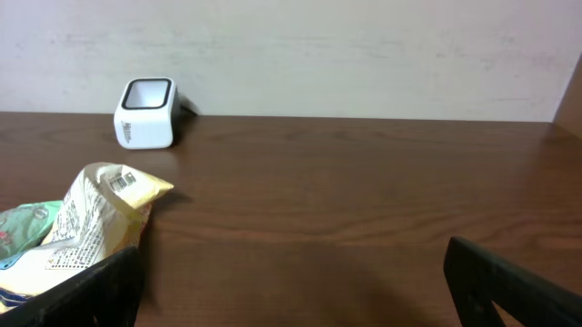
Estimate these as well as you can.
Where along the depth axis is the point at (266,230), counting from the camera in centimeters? Close to 33.4 cm.
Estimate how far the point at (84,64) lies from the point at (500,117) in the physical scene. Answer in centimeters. 84.2 cm
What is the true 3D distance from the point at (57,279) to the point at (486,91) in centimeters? approx 70.8 cm
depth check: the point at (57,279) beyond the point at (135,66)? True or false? false
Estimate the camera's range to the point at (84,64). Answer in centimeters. The point at (84,64) sits about 56.4 cm away.
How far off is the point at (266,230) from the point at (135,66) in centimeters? roughly 44.0 cm
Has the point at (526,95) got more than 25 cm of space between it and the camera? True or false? true
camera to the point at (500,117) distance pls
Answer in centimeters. 60.9 cm.
